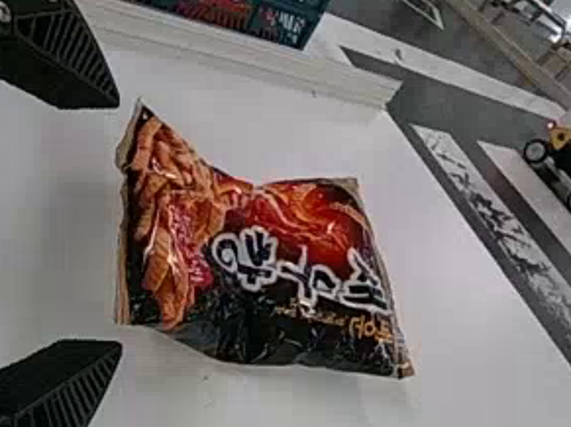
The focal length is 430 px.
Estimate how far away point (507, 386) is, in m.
0.366
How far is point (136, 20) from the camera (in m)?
0.422
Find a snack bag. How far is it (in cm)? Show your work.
Position in the image: (252, 277)
Edges: (124, 211), (393, 309)
Size in pixels = sqrt((393 - 124)^2 + (309 - 211)^2) = 286 px
Real size ≈ 18.1 cm
Distance = focal length * real size / size in pixels = 430 * 18.1 / 286 = 27.2 cm
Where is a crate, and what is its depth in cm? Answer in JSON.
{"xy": [269, 12], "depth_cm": 52.8}
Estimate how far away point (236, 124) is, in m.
0.438
